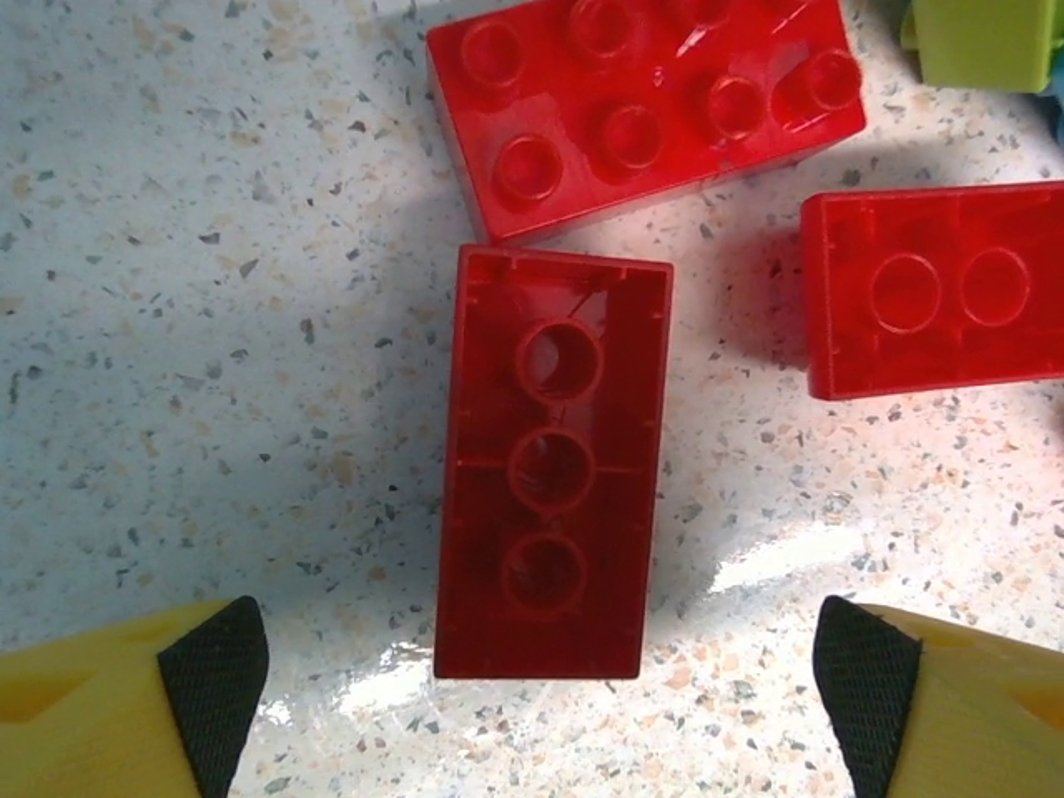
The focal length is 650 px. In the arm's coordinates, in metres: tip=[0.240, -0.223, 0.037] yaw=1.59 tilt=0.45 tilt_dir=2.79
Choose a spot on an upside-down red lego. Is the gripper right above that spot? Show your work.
Upside-down red lego: at (552, 499)
Where the gripper would land: (533, 618)
Offset right in the image ≈ 0.002 m
Offset up in the image ≈ 0.019 m
Image right, in the arm's axes = (cos(yaw), sin(yaw)) = (cos(1.59), sin(1.59)) = (-0.019, 1.000)
Image up, in the arm's axes = (-sin(yaw), cos(yaw)) = (-1.000, -0.019)
Move = offset right * image right + offset up * image up = 0.002 * (-0.019, 1.000) + 0.019 * (-1.000, -0.019) = (-0.019, 0.002) m
New position = tip + move = (0.240, -0.223) + (-0.019, 0.002) = (0.221, -0.221) m
Length of the move = sqrt((-0.019)^2 + 0.002^2) = 0.019 m
Lined up (within 0.02 m)? 0.019 < 0.02, so yes
